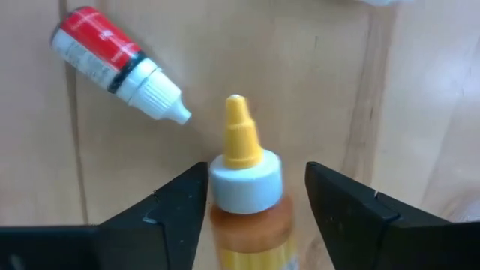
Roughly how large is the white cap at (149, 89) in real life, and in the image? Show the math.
Real size ≈ 2.6 cm
Opposite edges: (129, 73), (187, 120)
Size in the image = √((187 − 129)² + (120 − 73)²) = 75 px
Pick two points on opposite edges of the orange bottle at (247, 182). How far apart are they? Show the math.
Real size ≈ 2.6 cm
Opposite edges: (212, 186), (282, 180)
Size in the image = √((282 − 212)² + (186 − 180)²) = 70 px
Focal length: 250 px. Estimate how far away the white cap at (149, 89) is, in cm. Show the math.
Distance from the camera = focal length × real size ÷ size in the image = 250 × 2.6 ÷ 75 = 8.7 cm
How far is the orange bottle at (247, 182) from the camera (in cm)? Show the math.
Distance from the camera = focal length × real size ÷ size in the image = 250 × 2.6 ÷ 70 = 9.3 cm
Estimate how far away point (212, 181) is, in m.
0.09
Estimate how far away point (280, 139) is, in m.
0.11
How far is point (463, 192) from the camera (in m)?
0.14
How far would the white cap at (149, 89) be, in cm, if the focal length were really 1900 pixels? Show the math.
Distance from the camera = focal length × real size ÷ size in the image = 1900 × 2.6 ÷ 75 = 65.9 cm
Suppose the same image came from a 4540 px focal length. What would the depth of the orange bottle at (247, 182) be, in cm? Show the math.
Distance from the camera = focal length × real size ÷ size in the image = 4540 × 2.6 ÷ 70 = 168.6 cm
